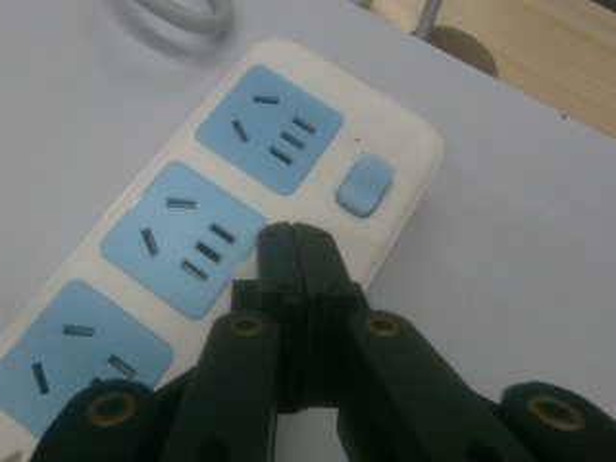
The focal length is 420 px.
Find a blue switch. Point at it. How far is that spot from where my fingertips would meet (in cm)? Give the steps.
Where the fingertips would meet: pixel (286, 255), depth ≈ 11.2 cm
Blue switch: pixel (366, 185), depth ≈ 12.1 cm
Forward = object depth − fingertip depth = 12.1 − 11.2 = 0.9 cm
Right of the fingertips ≈ 2.4 cm
Down from the fingertips ≈ -2.0 cm
Total distance = √(forward² + right² + down²) = √(0.9² + 2.4² + (-2.0)²) = 3.3 cm
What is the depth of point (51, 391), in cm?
10.0
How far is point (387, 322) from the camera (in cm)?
7.1
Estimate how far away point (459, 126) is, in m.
0.17
